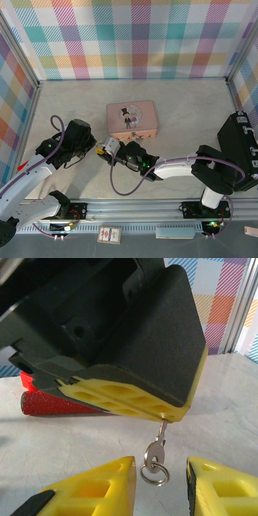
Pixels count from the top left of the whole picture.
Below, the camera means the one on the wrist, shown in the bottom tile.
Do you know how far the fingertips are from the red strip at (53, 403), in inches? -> roughly 11.8 in
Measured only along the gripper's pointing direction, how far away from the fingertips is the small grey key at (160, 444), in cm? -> Estimated 1.1 cm.
